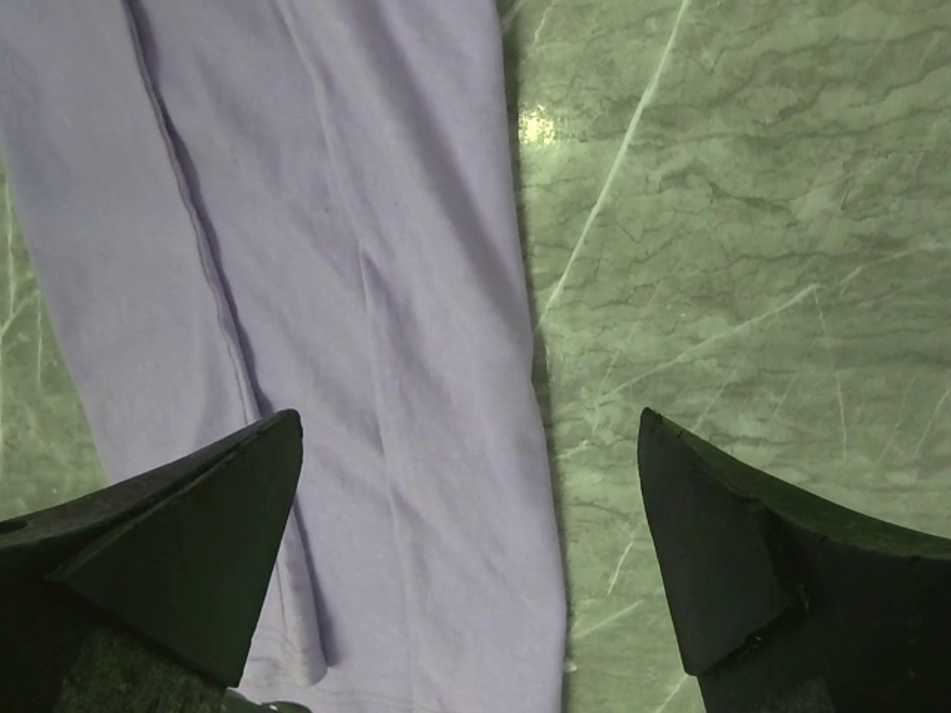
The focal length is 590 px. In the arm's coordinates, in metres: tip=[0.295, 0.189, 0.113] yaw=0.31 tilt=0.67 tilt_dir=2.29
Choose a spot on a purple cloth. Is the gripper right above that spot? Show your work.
Purple cloth: pixel (262, 189)
Spot straight below the gripper: (550, 337)
Error right in the picture ≈ -0.131 m
Error up in the picture ≈ 0.060 m
Picture right, in the arm's axes = (cos(yaw), sin(yaw)) = (cos(0.31), sin(0.31)) = (0.952, 0.305)
Picture up, in the arm's axes = (-sin(yaw), cos(yaw)) = (-0.305, 0.952)
Move = error right × picture right + error up × picture up = -0.131 × (0.952, 0.305) + 0.060 × (-0.305, 0.952) = (-0.143, 0.017) m
Target = tip + move = (0.295, 0.189) + (-0.143, 0.017) = (0.152, 0.206) m
Distance to move = √((-0.143)² + 0.017²) = 0.144 m
Lined up (within 0.02 m)? 0.144 ≥ 0.02, so no
